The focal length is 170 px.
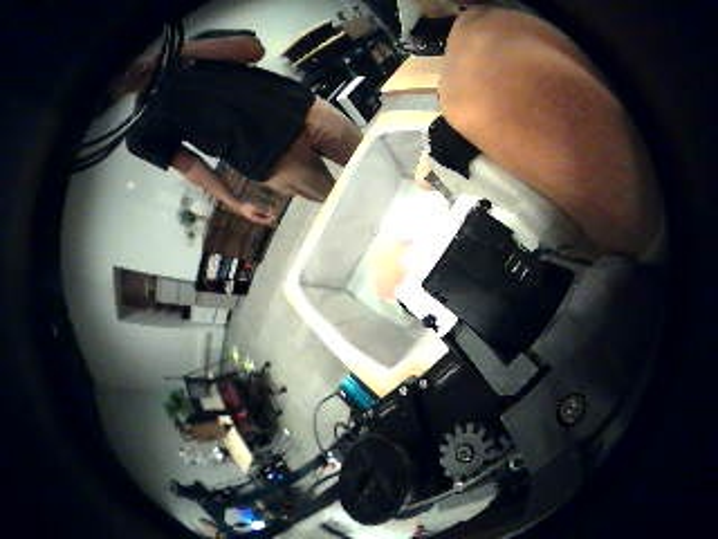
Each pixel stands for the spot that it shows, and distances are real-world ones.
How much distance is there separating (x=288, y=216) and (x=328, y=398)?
1.918m

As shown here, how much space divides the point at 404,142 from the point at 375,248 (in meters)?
0.230

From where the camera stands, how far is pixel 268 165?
21.01 inches

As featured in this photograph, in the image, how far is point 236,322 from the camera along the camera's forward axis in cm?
242.6

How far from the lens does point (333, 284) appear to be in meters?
0.363

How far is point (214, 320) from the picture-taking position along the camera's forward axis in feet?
7.782

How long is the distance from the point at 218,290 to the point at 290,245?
1437 millimetres

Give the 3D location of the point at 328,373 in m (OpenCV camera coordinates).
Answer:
(-0.262, 0.942, 1.298)

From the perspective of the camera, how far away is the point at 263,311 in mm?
1967

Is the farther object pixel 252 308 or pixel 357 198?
pixel 252 308

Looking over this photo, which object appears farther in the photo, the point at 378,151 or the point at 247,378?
the point at 247,378

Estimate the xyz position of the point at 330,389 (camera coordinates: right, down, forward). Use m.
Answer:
(-0.245, 1.088, 1.260)

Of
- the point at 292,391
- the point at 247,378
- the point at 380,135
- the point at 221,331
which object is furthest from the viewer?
the point at 221,331

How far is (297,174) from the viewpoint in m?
0.617

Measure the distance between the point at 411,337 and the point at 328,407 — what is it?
1566 millimetres

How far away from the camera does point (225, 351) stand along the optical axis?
8.654 ft

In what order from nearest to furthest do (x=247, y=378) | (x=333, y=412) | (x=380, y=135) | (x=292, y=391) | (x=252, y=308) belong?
(x=380, y=135) → (x=333, y=412) → (x=292, y=391) → (x=247, y=378) → (x=252, y=308)

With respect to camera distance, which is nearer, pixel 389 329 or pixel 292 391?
pixel 389 329

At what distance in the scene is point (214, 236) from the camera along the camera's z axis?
5.180 ft

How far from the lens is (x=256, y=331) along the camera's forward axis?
2.001m

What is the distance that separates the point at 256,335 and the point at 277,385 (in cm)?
72.4

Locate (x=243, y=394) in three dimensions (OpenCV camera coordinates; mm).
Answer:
(-1349, 1506, 1399)

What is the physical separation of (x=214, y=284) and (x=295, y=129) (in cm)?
249.1
